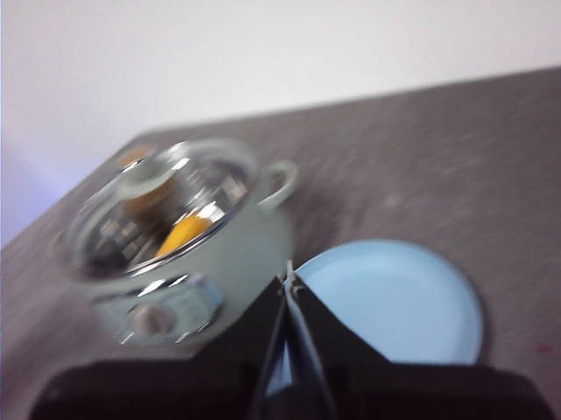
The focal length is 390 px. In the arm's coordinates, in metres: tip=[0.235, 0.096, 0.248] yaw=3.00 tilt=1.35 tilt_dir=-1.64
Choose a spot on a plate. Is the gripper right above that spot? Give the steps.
Plate: pixel (394, 302)
Going straight down, the gripper lands: below the image
Offset right in the image: about 0.046 m
Offset up in the image: about 0.176 m
Image right, in the arm's axes = (cos(yaw), sin(yaw)) = (cos(3.00), sin(3.00)) = (-0.990, 0.141)
Image up, in the arm's axes = (-sin(yaw), cos(yaw)) = (-0.141, -0.990)
Move = offset right * image right + offset up * image up = 0.046 * (-0.990, 0.141) + 0.176 * (-0.141, -0.990) = (-0.070, -0.168) m
New position = tip + move = (0.235, 0.096) + (-0.070, -0.168) = (0.165, -0.072) m
Length of the move = sqrt((-0.070)^2 + (-0.168)^2) = 0.182 m
Lined up (within 0.02 m)? 0.182 >= 0.02, so no
